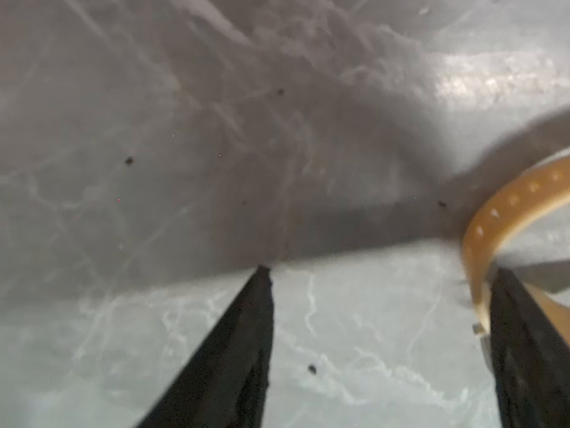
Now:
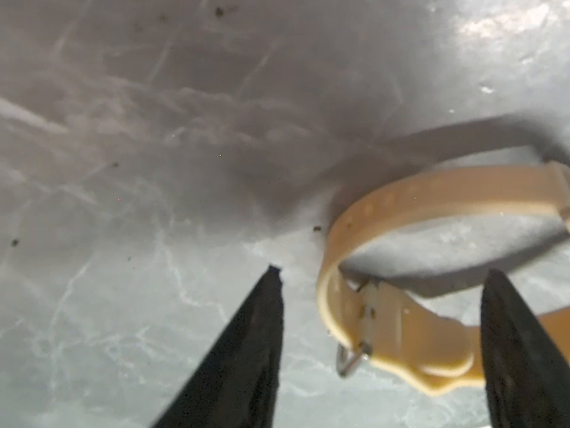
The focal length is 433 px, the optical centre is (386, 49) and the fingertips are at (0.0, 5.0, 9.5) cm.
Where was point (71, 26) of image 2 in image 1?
out of view
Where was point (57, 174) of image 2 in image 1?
[215, 90]
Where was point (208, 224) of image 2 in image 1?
[340, 179]
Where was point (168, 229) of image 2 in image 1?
[299, 176]
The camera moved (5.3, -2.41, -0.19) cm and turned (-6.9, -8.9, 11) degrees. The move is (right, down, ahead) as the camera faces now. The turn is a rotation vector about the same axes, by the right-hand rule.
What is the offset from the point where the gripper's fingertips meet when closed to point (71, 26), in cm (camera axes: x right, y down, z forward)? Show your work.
In image 1: out of view, so can't triangulate
Estimated depth ≈ 8.2 cm
Right of the camera = (x − centre x) × depth / focal length = (71 − 386) × 8.2 / 433 = -6.0 cm
Down from the camera = (y − centre y) × depth / focal length = (26 − 49) × 8.2 / 433 = -0.4 cm
Offset = (right, down, depth) − fingertips = (-6.0, -0.4, 8.2) − (0.0, 5.0, 9.5) = (-6.0, -5.4, -1.3) cm
If I closed now, would that point be between the fingertips? no
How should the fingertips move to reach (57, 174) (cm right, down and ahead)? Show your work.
In image 1: (215, 90)
Lens distortion: small
Corrected for the turn = (215, 90) rotated by (6.9, 8.9, -11) degrees = (295, 61)
Disparity in x = 295 − 57 = 238 px
Pixels from centre = 295 − 386 = -91 px
Depth = (focal length × move right − pixels from centre × move ahead) / disparity = (433 × 5.3 − (-91) × (-0.19)) / 238 = (2294.9 − 17.29) / 238 = 2277.61 / 238 = 9.6 cm
Right of the camera ≈ -7.2 cm
Down from the camera ≈ 2.6 cm
Offset = (right, down, depth) − fingertips = (-7.2, 2.6, 9.6) − (0.0, 5.0, 9.5) = (-7.2, -2.4, 0.1) cm
If I closed now, would that point be between the fingertips? no
